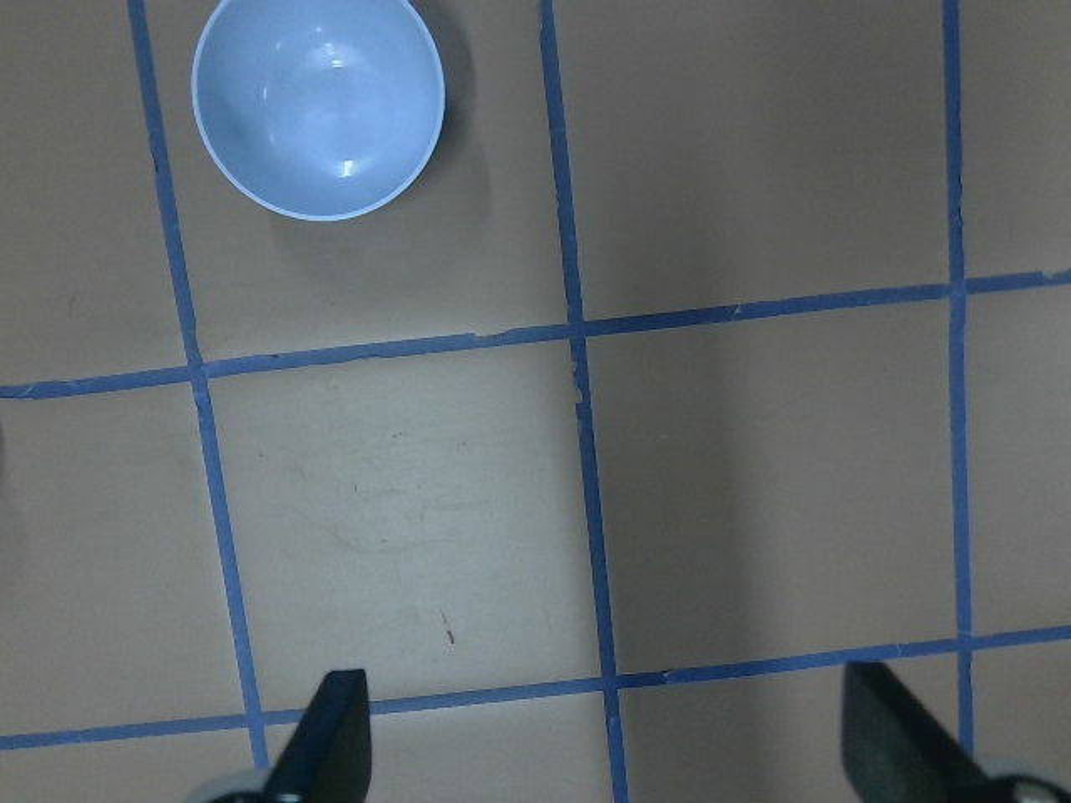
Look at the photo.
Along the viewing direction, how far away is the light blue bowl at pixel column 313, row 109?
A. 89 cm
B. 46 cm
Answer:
B
